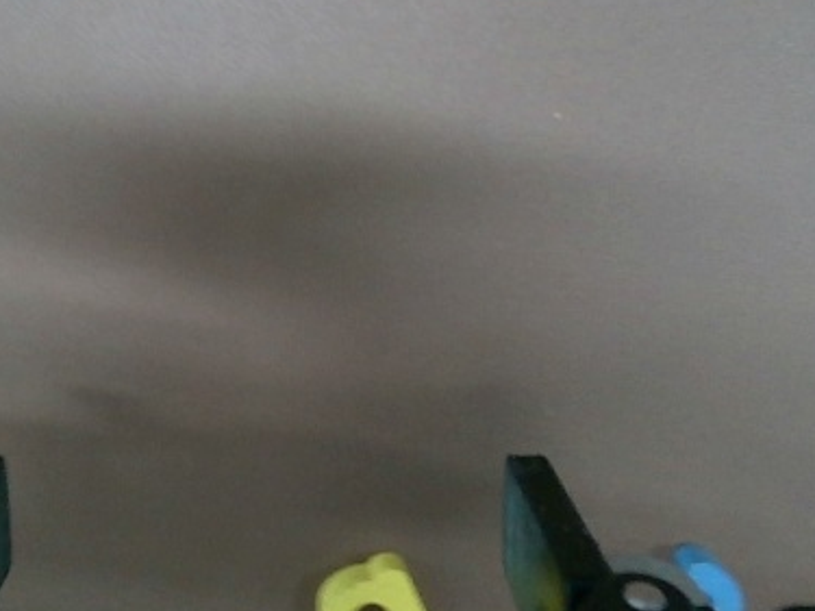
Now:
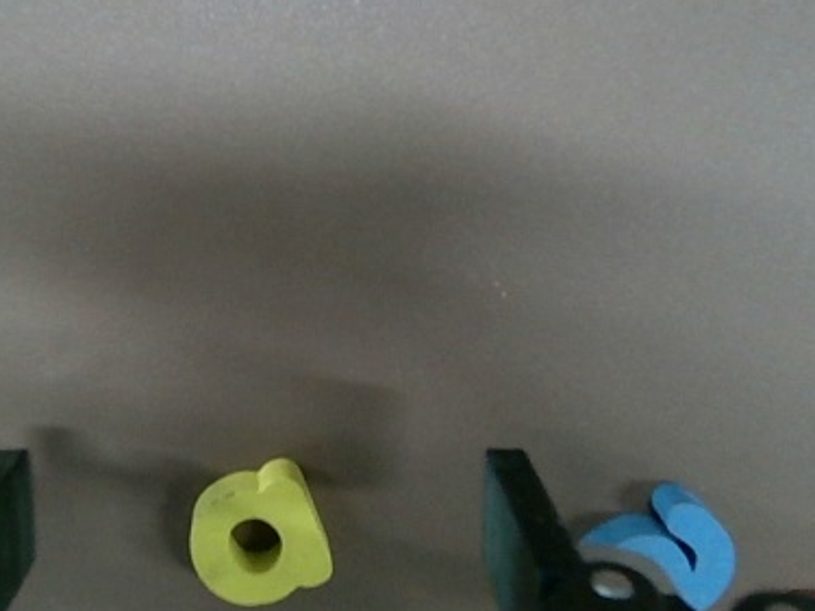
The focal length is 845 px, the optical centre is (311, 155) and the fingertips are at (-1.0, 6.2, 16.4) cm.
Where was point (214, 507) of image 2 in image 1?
[337, 596]
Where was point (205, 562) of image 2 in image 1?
out of view
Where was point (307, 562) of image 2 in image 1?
out of view
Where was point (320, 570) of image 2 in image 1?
out of view
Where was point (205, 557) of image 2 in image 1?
out of view
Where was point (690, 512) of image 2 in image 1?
[709, 570]
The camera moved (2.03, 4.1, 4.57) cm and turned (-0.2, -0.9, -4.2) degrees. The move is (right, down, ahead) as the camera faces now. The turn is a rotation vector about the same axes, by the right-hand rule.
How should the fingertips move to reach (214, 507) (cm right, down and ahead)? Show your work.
Match in image 1: (337, 596)
Lens distortion: small
Without the rotation = (337, 596) rotated by (0.2, 0.9, 4.2) degrees = (318, 594)
Shift in x = 318 - 214 = 104 px
Pixels from centre = 318 - 311 = 7 px
Depth = (focal length × move right - pixels from centre × move ahead) / shift = (845 × 2.03 - 7 × 4.57) / 104 = (1715.35 - 31.99) / 104 = 1683.36 / 104 = 16.2 cm
Right of the camera = (x - centre x) × depth / focal length = (214 - 311) × 16.2 / 845 = -1.9 cm
Down from the camera = (y - centre y) × depth / focal length = (507 - 155) × 16.2 / 845 = 6.7 cm
From the fingertips = (right, down, depth) - fingertips = (-1.9, 6.7, 16.2) - (-1.0, 6.2, 16.4) = (-0.9, 0.5, -0.2) cm
Would closing now pinch that exact spot? yes
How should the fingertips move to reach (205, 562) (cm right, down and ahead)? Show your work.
Match in image 1: out of view, so can't triangulate
Depth ≈ 16.2 cm
Right of the camera = (x - centre x) × depth / focal length = (205 - 311) × 16.2 / 845 = -2.0 cm
Down from the camera = (y - centre y) × depth / focal length = (562 - 155) × 16.2 / 845 = 7.8 cm
From the fingertips = (right, down, depth) - fingertips = (-2.0, 7.8, 16.2) - (-1.0, 6.2, 16.4) = (-1.0, 1.6, -0.2) cm
Would closing now pinch that exact spot? maybe
